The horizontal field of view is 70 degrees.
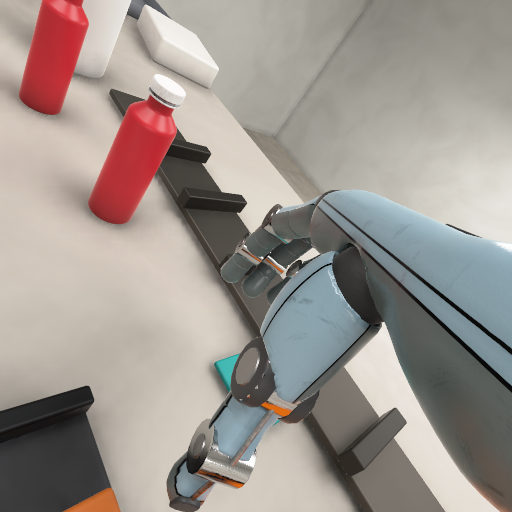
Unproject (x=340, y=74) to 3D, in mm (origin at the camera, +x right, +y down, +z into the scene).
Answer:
(797, -1712, 3434)

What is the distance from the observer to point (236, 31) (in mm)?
2783

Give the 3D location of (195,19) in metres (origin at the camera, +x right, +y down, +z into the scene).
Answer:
(-0.424, -1.657, 2.551)

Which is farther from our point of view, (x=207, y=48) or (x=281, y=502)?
(x=207, y=48)

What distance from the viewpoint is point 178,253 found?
0.35 metres

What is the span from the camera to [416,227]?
94mm

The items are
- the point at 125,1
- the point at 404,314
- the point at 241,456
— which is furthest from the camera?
the point at 125,1

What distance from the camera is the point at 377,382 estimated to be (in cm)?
39.6

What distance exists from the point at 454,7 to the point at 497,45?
18.85 inches

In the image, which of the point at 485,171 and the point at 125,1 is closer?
the point at 125,1

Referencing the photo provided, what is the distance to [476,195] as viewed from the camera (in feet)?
8.98

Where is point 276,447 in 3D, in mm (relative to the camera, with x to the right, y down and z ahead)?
(15, 140, 266)

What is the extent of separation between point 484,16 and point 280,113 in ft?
5.92

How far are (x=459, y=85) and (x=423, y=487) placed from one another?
10.591 feet

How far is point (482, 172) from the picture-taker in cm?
270.8

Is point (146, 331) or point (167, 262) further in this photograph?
point (167, 262)

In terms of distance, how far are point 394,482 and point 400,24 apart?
366.3 centimetres

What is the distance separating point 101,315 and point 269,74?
3455 mm

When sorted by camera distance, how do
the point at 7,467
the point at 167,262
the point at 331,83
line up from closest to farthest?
the point at 7,467
the point at 167,262
the point at 331,83

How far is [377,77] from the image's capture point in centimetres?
320.4

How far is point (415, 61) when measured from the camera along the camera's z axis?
2992 millimetres

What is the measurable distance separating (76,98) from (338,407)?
1.478 feet

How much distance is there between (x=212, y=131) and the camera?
626mm
